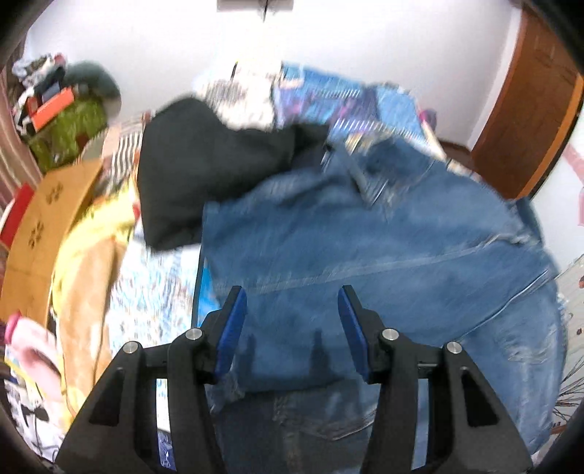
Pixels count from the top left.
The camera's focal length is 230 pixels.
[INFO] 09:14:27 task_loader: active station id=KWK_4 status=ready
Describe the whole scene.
Blue denim-like clothing is spread over a patterned sheet, with a dark black fabric item lying beside it. More colorful fabric and assorted items are at the left, and a pale wall and brown wooden panel are at the back. Dark gripper fingers reach in from the bottom of the view.
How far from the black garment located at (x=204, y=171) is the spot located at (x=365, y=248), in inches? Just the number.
8.2
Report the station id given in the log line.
KWK_4
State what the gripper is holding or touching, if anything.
The gripper doesn't appear to be holding anything, with its dark fingers open in front of blue fabric.
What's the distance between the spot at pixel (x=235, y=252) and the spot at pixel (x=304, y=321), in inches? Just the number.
4.0
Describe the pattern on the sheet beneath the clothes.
Small scattered dark motifs on white
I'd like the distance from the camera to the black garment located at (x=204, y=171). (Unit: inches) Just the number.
9.8
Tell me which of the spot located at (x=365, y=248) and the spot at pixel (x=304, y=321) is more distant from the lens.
spot located at (x=365, y=248)
